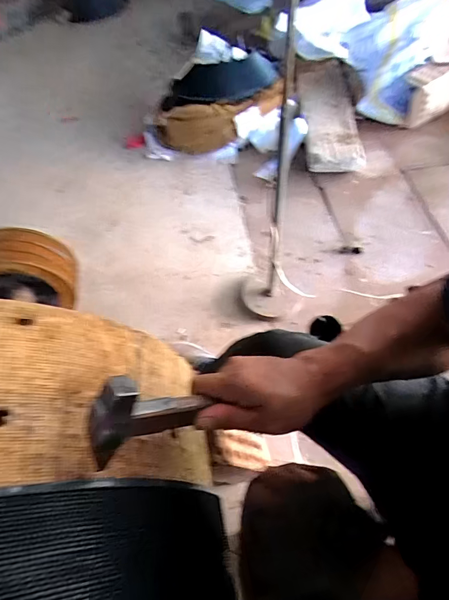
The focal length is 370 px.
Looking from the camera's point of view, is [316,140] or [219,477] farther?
[316,140]

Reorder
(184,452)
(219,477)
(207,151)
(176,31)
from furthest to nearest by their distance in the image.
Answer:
(176,31)
(207,151)
(219,477)
(184,452)

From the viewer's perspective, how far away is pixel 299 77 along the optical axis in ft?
5.106

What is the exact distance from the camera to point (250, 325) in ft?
3.473

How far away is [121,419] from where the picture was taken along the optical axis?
273 millimetres

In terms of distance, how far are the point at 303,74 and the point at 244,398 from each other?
5.419ft

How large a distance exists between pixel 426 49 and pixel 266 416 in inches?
63.20

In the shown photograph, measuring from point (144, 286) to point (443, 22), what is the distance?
1436 mm

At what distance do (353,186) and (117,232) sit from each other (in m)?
0.862

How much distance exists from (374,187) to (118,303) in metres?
0.961

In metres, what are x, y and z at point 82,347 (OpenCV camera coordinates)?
(-0.143, 0.048, 0.375)

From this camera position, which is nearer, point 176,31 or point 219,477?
point 219,477

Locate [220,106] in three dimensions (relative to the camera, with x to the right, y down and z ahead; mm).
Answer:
(-14, -734, 1419)

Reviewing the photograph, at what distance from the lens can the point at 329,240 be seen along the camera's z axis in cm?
122.0

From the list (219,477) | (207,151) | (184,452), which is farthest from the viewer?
(207,151)

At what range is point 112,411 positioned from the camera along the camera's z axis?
264 millimetres

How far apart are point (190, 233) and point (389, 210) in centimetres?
68.0

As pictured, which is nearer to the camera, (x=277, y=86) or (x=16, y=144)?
(x=277, y=86)

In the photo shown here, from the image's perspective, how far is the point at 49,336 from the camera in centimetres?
36.2

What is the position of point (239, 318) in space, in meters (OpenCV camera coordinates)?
(0.043, 0.052, 1.081)

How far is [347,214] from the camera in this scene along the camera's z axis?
4.178 ft

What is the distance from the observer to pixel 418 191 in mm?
1274

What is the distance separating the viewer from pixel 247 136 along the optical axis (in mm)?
1483
